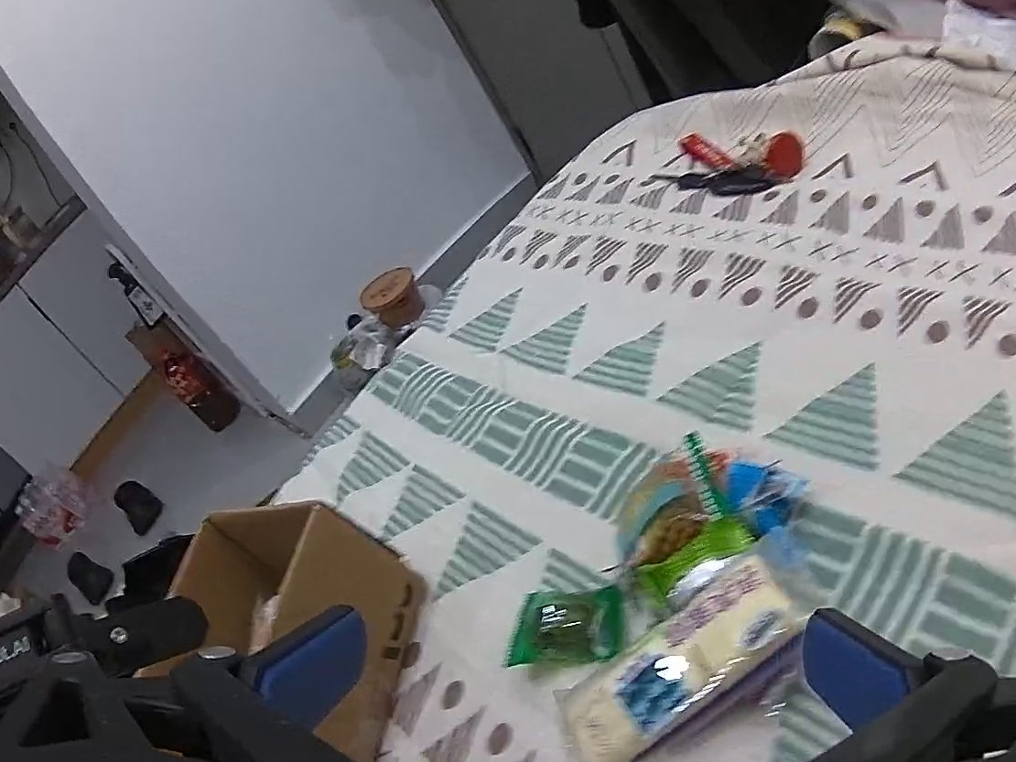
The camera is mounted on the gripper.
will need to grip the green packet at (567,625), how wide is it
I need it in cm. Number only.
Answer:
3.7
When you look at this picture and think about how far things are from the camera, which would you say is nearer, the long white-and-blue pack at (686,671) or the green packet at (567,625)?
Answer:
long white-and-blue pack
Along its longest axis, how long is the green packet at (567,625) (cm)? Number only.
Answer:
5.7
